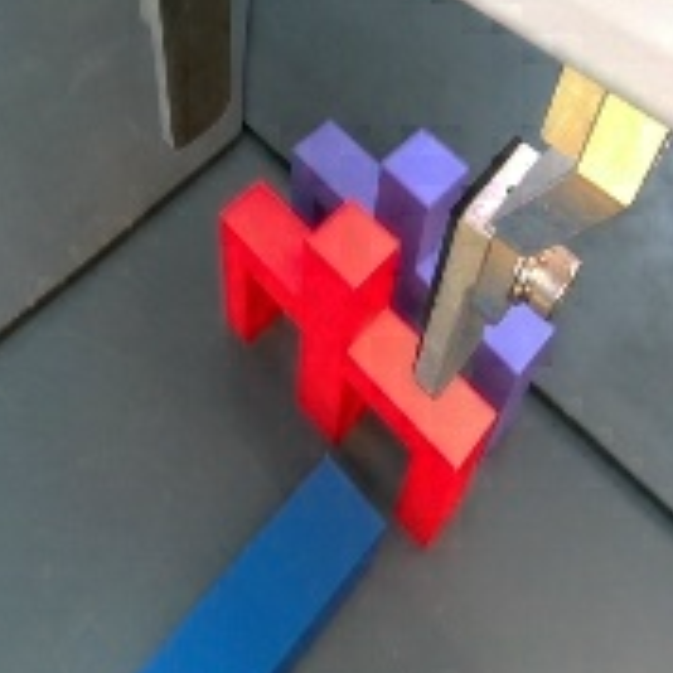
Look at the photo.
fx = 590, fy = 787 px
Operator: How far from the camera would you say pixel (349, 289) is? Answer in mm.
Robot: Roughly 253 mm.
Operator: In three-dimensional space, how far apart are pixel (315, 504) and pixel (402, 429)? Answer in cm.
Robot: Roughly 4.7 cm.
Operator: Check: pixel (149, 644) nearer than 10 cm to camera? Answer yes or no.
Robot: No.
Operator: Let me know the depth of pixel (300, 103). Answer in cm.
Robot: Roughly 41.0 cm.
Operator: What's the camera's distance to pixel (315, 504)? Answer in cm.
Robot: Roughly 27.1 cm.
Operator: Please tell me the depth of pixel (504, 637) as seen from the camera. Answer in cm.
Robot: Roughly 29.0 cm.
